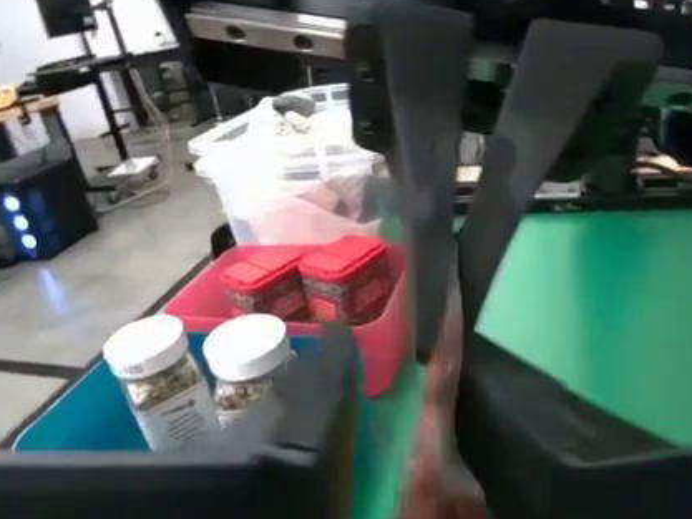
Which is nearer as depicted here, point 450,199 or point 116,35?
point 450,199

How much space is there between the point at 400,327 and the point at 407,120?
1.009 feet

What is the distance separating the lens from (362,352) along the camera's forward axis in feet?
1.204

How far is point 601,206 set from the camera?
0.627 metres

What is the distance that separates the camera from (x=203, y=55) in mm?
151

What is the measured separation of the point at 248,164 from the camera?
484 millimetres

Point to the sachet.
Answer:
(450, 448)

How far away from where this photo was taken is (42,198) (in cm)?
332.9

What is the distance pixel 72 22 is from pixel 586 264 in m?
4.460

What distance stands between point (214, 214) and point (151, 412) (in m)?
3.467

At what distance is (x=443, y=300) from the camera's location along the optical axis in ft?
0.355

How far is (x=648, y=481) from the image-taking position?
0.045 metres

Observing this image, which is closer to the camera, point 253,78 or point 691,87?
point 691,87

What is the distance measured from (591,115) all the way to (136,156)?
5529 mm

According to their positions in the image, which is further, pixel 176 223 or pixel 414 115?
pixel 176 223

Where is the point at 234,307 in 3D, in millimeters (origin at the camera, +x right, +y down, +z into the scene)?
(-91, 39, 439)

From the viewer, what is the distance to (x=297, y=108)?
1.811 ft

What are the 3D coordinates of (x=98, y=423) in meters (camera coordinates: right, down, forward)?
(-0.169, 0.112, 0.366)
